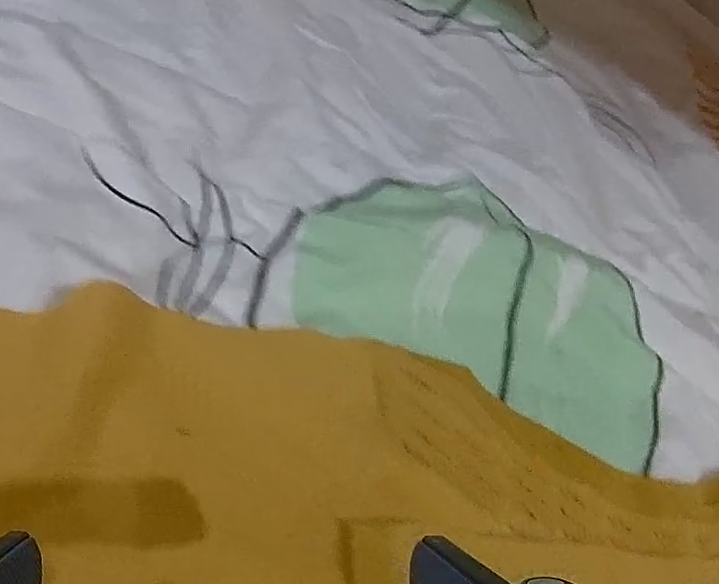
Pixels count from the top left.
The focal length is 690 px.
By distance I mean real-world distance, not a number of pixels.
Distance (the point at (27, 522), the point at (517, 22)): 63.9 cm
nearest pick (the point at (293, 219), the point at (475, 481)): The point at (475, 481)
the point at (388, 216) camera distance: 33.9 cm
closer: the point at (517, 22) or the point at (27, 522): The point at (27, 522)
